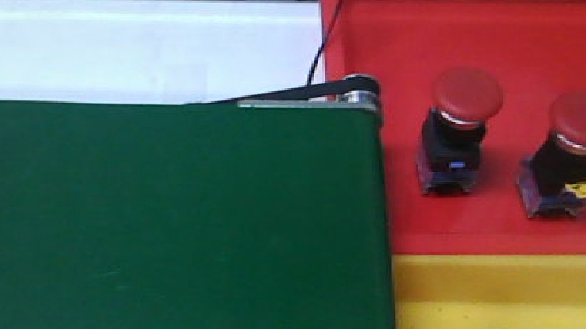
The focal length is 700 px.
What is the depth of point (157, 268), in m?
0.329
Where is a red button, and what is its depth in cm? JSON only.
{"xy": [465, 91], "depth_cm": 38.0}
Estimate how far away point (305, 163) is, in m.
0.363
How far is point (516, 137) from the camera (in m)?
0.460
